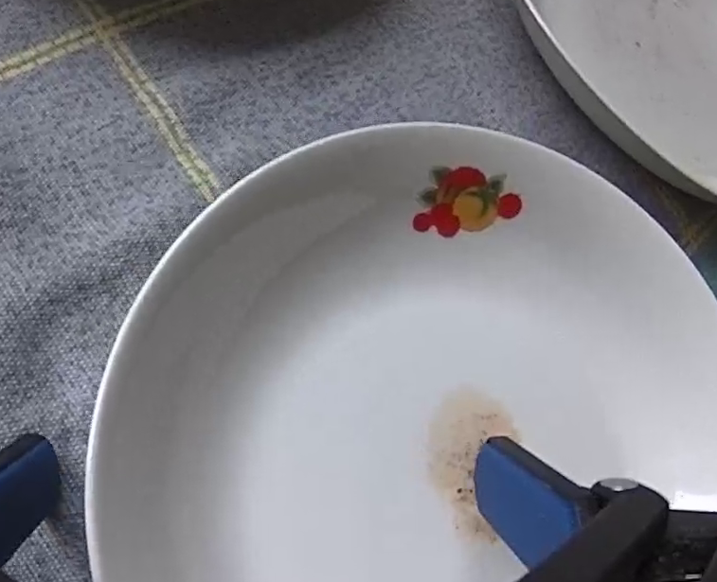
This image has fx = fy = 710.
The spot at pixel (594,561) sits 8 centimetres from the camera.
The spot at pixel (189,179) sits 18 centimetres from the camera.
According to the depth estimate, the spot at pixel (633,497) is 9 centimetres from the camera.
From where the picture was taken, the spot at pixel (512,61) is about 25 centimetres away.
